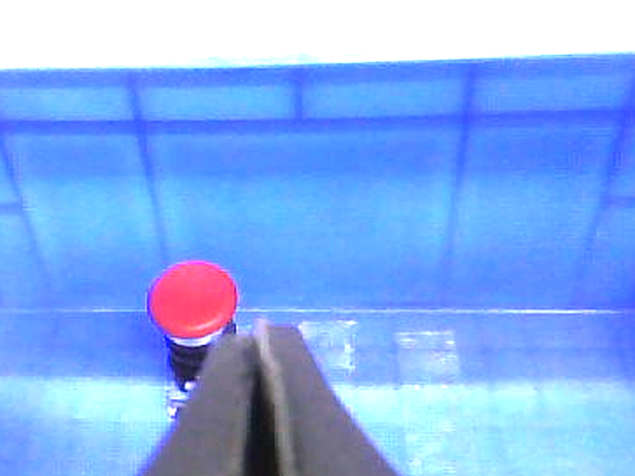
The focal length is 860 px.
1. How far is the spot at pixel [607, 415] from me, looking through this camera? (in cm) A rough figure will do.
42cm
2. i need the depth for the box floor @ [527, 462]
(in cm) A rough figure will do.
40cm
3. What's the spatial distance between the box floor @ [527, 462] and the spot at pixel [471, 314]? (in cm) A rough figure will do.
8cm
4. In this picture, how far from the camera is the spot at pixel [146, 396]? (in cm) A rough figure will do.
43cm
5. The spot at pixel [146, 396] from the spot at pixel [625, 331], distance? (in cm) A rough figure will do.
24cm
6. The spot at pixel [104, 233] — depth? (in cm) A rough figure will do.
42cm
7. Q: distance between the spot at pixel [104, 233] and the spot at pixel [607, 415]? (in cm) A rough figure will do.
25cm
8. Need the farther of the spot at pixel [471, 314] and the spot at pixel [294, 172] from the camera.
the spot at pixel [471, 314]
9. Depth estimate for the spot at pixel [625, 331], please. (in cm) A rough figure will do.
45cm
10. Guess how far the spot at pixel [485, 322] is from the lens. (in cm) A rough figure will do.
45cm
